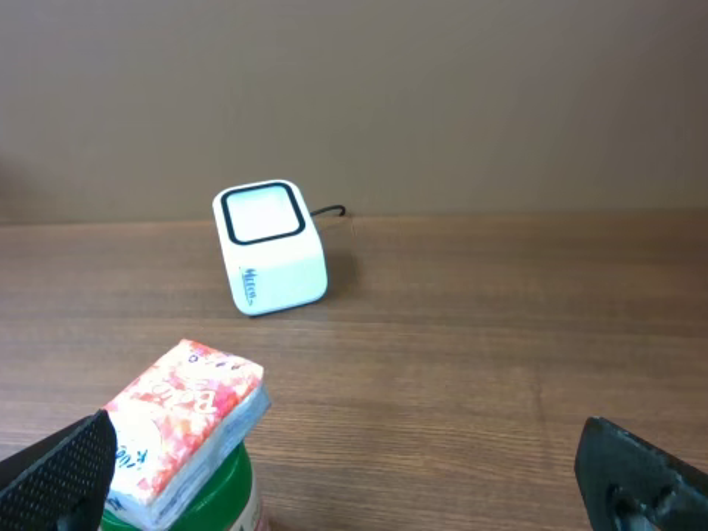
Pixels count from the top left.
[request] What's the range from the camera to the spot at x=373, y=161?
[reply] About 0.591 metres.
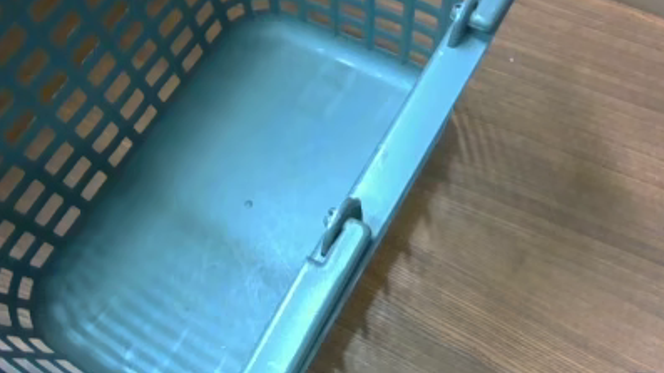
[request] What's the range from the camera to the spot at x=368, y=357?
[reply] About 0.429 metres.
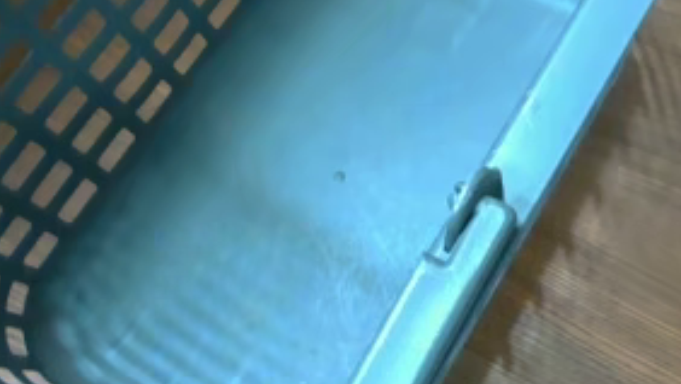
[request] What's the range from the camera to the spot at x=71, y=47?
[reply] About 0.433 metres.
